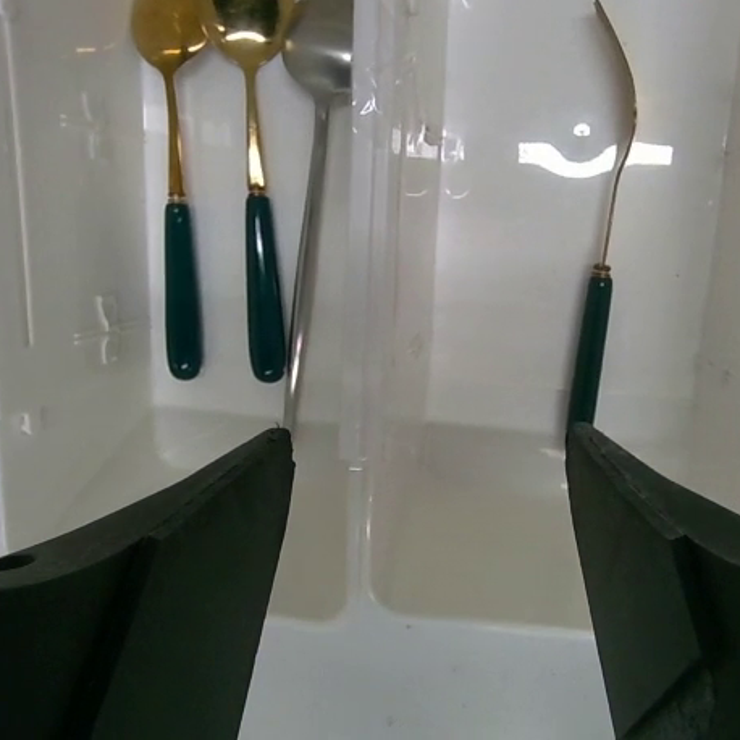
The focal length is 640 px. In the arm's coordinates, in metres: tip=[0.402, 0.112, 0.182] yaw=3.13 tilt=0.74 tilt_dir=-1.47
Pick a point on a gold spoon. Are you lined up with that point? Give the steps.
Gold spoon: pixel (168, 36)
Going straight down, the gripper lands at: (473, 353)
Offset right in the picture ≈ -0.128 m
Offset up in the picture ≈ 0.140 m
Picture right, in the arm's axes = (cos(yaw), sin(yaw)) = (cos(3.13), sin(3.13)) = (-1.000, 0.012)
Picture up, in the arm's axes = (-sin(yaw), cos(yaw)) = (-0.012, -1.000)
Move = offset right × picture right + offset up × picture up = -0.128 × (-1.000, 0.012) + 0.140 × (-0.012, -1.000) = (0.126, -0.142) m
Target = tip + move = (0.402, 0.112) + (0.126, -0.142) = (0.528, -0.030) m
Length of the move = √(0.126² + (-0.142)²) = 0.190 m
Lined up (within 0.02 m)? 0.190 ≥ 0.02, so no
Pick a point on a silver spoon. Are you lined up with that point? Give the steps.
Silver spoon: pixel (320, 44)
Going straight down, the gripper lands at: (473, 353)
Offset right in the picture ≈ -0.061 m
Offset up in the picture ≈ 0.132 m
Picture right, in the arm's axes = (cos(yaw), sin(yaw)) = (cos(3.13), sin(3.13)) = (-1.000, 0.012)
Picture up, in the arm's axes = (-sin(yaw), cos(yaw)) = (-0.012, -1.000)
Move = offset right × picture right + offset up × picture up = -0.061 × (-1.000, 0.012) + 0.132 × (-0.012, -1.000) = (0.059, -0.133) m
Target = tip + move = (0.402, 0.112) + (0.059, -0.133) = (0.461, -0.021) m
Length of the move = √(0.059² + (-0.133)²) = 0.145 m
Lined up (within 0.02 m)? 0.145 ≥ 0.02, so no
